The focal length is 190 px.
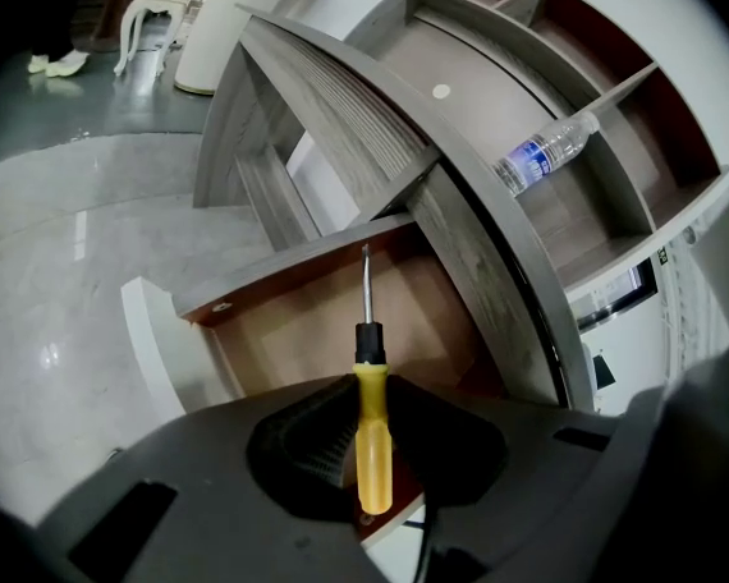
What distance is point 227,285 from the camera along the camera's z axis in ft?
0.308

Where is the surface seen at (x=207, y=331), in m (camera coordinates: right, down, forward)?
(-0.113, 0.030, 0.117)

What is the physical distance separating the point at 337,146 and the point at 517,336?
0.709 ft

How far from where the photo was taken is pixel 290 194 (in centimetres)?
57.1

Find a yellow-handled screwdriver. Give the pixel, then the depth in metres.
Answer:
[374, 416], 0.099 metres

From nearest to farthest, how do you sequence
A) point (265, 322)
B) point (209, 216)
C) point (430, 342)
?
1. point (265, 322)
2. point (430, 342)
3. point (209, 216)

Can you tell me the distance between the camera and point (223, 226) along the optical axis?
0.669 metres

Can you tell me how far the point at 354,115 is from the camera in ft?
0.415

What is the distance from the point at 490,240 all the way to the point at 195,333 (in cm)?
19.3

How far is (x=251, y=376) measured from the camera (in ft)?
0.429

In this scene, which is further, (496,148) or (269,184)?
(269,184)

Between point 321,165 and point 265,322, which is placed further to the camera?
point 321,165

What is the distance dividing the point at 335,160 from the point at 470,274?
0.151 m

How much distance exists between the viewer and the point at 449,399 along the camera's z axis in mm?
62

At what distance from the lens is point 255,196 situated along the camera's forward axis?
1.713 ft

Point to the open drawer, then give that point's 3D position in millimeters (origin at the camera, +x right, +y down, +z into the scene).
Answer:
(326, 334), at (-32, 37, 162)

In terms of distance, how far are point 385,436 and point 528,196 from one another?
20.36 inches

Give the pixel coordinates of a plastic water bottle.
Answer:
[545, 154]

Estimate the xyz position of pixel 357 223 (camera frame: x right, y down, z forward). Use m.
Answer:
(-0.006, -0.058, 0.158)

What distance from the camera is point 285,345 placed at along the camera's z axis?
0.147m
